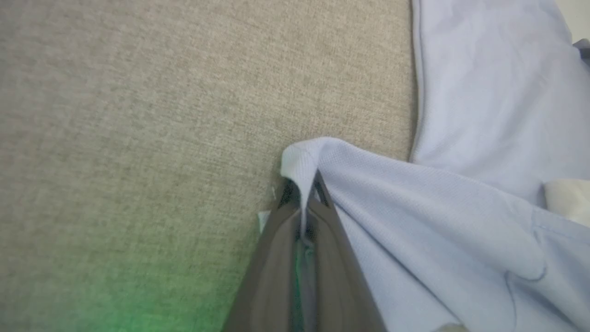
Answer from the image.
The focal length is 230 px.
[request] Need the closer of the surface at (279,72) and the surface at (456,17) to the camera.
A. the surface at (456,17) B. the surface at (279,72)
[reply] B
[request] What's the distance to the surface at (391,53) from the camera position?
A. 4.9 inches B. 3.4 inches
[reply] A
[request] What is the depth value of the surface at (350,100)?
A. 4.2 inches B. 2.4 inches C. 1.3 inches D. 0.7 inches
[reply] A
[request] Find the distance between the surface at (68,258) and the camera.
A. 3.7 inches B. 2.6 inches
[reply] B
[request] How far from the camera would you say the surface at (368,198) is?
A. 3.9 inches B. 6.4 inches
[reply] A
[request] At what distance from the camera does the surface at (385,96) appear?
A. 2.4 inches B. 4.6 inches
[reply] B
